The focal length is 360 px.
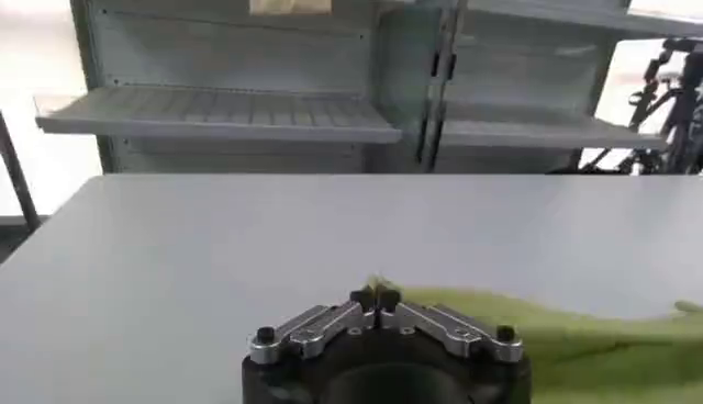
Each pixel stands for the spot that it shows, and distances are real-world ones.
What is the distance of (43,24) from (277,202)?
4.195 feet

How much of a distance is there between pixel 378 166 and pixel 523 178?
68.1 cm

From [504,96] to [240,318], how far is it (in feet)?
4.86

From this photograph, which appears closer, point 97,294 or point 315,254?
point 97,294

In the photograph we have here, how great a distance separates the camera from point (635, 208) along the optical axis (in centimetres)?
55.3

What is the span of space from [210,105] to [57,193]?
780mm

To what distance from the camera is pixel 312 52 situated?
1.24 m

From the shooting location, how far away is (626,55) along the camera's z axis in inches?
58.83

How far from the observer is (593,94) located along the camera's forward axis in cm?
153.4

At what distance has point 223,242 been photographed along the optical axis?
14.45 inches

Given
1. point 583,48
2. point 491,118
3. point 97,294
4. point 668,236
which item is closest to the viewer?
point 97,294

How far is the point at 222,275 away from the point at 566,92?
1664 mm

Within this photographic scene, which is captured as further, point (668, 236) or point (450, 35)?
point (450, 35)

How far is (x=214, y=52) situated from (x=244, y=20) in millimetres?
140

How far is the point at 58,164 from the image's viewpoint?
1.31 meters

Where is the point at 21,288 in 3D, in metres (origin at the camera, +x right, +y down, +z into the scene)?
(-0.263, 0.065, 0.286)

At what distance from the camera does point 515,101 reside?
1488 millimetres

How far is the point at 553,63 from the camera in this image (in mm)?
1445

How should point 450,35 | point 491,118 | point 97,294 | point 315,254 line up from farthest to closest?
point 491,118, point 450,35, point 315,254, point 97,294

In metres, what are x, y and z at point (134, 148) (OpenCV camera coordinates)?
(-0.739, -0.196, 1.221)

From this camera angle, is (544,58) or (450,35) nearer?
(450,35)

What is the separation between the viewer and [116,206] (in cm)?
40.5

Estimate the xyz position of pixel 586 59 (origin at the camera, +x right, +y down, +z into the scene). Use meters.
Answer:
(0.954, -0.601, 1.469)
